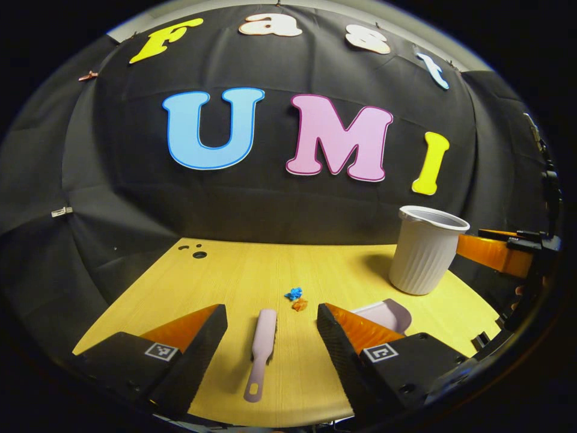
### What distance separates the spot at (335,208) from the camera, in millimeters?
About 684 mm

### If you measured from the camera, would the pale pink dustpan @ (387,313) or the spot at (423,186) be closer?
The pale pink dustpan @ (387,313)

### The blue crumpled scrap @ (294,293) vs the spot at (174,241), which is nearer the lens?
The blue crumpled scrap @ (294,293)

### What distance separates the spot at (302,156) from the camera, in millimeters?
About 591 mm

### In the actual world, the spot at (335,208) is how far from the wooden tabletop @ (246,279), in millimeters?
About 414 mm

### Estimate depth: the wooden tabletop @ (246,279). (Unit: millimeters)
About 509 mm

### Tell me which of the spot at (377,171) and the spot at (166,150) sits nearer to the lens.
The spot at (166,150)

